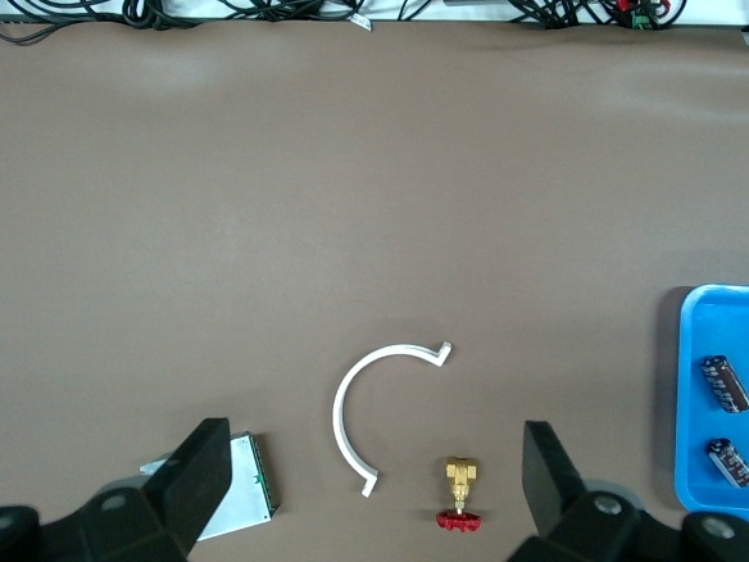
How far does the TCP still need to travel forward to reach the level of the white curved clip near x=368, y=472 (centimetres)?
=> ~38.9 centimetres
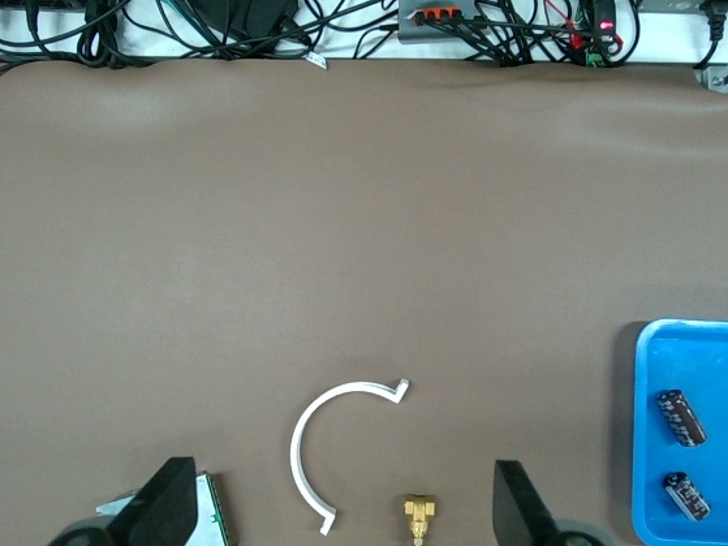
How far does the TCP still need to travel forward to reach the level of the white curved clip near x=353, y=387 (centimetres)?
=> ~41.8 centimetres
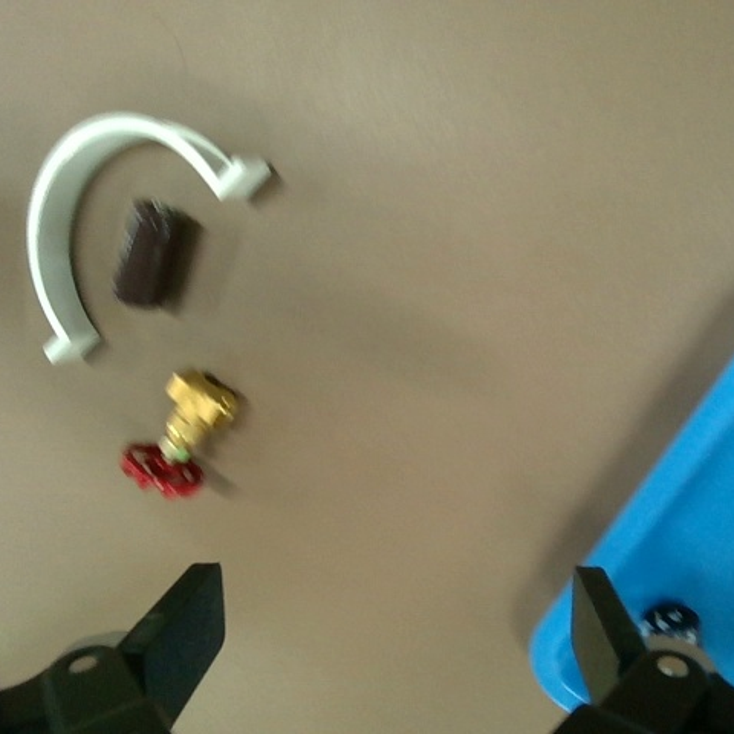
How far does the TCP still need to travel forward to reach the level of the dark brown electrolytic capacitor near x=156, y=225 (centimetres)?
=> ~19.0 centimetres
